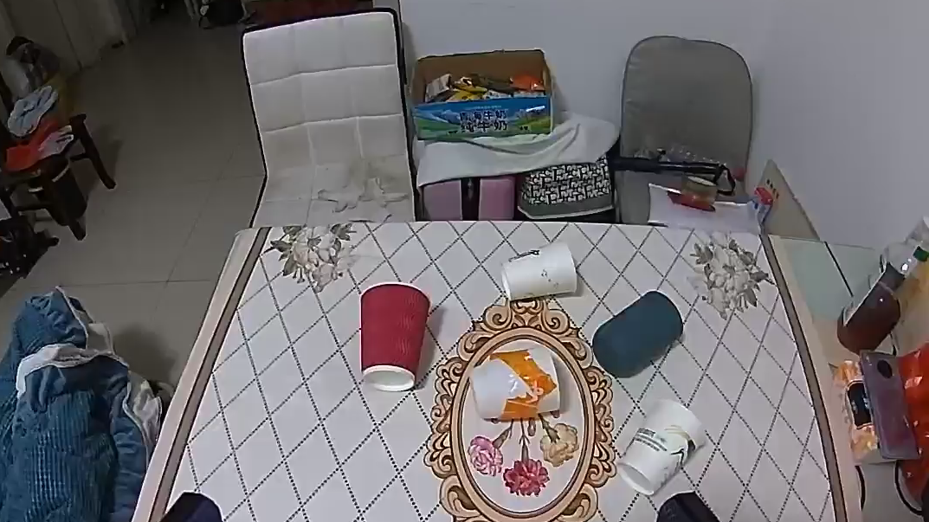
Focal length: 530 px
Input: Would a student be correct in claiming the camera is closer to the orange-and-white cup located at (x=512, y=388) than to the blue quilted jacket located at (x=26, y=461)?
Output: yes
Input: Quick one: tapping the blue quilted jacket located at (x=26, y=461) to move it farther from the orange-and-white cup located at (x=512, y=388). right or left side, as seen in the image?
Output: right
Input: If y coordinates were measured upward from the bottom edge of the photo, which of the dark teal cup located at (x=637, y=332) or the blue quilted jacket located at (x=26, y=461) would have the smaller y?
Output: the blue quilted jacket
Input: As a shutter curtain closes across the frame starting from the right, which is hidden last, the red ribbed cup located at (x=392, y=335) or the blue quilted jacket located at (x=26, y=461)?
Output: the blue quilted jacket
